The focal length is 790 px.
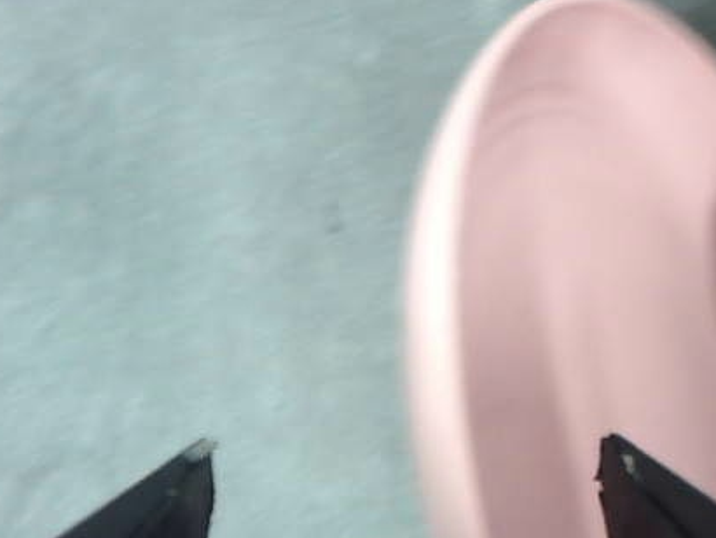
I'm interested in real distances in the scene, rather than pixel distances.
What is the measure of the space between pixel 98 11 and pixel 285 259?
0.813ft

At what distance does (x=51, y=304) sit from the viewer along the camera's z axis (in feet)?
1.59

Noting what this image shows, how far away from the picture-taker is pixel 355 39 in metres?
0.41

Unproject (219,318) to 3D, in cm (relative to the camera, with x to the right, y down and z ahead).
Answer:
(-7.1, 2.6, 41.3)

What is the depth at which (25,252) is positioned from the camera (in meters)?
0.51

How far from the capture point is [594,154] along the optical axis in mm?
197

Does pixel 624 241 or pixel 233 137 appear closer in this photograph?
pixel 624 241

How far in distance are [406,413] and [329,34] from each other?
20.4 centimetres

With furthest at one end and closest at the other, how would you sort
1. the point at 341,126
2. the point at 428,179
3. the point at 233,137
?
the point at 233,137
the point at 341,126
the point at 428,179

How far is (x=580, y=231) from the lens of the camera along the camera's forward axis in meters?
0.19

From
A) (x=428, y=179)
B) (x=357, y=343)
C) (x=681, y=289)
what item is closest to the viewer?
(x=428, y=179)

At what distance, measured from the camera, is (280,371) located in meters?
0.39

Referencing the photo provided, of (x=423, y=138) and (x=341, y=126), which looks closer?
(x=423, y=138)

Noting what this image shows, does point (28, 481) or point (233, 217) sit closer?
point (233, 217)

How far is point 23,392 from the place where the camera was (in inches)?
18.92

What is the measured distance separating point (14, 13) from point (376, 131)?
0.34 meters

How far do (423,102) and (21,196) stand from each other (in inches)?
11.45

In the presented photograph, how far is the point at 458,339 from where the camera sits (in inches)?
6.34

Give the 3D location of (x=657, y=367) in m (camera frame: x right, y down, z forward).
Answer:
(0.088, 0.029, 0.227)

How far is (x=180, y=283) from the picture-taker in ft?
1.42

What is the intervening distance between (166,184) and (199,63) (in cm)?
7.4

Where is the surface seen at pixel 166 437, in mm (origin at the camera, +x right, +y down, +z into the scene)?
(-97, 86, 413)

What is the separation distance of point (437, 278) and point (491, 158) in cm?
3.0
